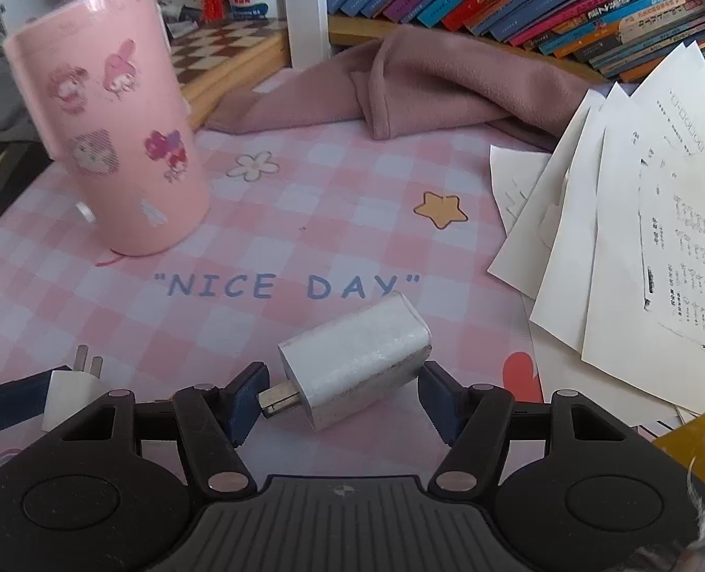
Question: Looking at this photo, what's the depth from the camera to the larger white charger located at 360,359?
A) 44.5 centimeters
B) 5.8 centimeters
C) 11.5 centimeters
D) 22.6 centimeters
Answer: C

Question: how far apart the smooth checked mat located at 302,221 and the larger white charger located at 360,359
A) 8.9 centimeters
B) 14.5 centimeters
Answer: B

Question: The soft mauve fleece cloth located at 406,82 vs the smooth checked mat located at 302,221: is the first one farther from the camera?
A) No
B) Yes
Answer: B

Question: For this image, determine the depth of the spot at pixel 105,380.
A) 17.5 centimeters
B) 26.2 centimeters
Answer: A

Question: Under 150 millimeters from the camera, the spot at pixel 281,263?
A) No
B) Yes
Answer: A

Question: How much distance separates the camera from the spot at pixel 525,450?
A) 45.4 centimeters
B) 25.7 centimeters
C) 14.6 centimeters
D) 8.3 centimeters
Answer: C

